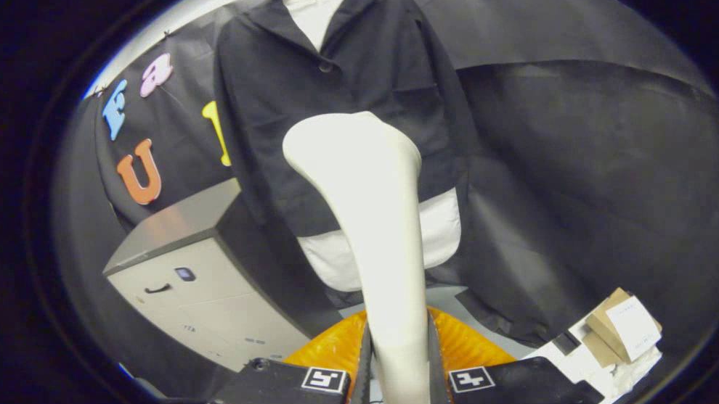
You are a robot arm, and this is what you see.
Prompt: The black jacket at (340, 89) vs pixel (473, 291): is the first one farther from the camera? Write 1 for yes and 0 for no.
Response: 0

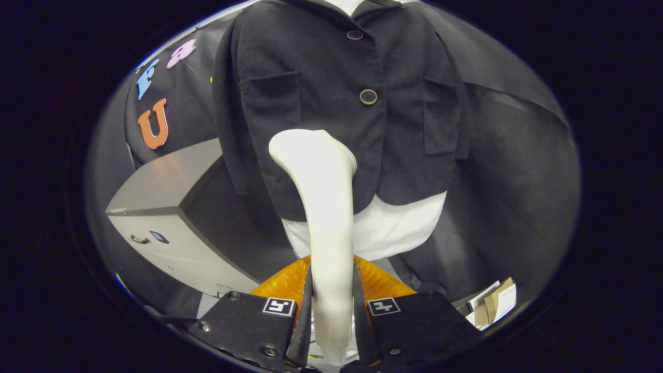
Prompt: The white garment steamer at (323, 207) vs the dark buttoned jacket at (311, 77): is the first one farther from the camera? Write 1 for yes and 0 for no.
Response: 0

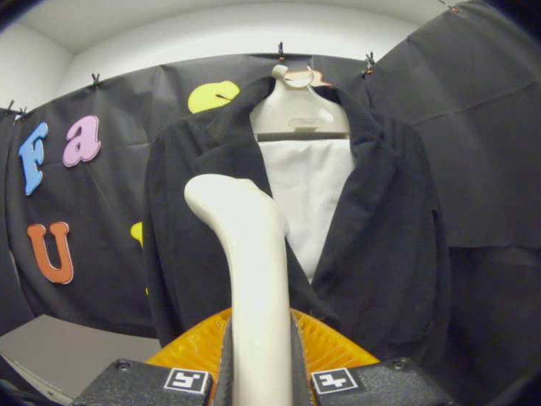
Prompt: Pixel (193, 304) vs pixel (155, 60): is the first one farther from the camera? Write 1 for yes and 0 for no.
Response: 0

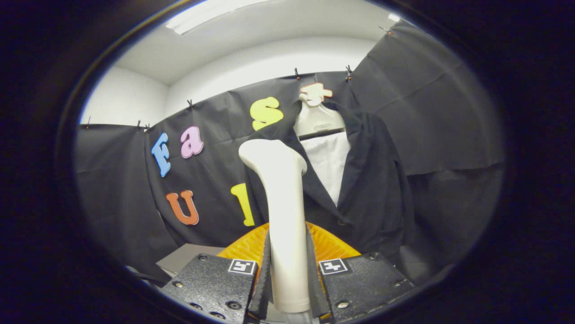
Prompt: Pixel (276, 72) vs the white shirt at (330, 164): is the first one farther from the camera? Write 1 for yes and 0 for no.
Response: 1

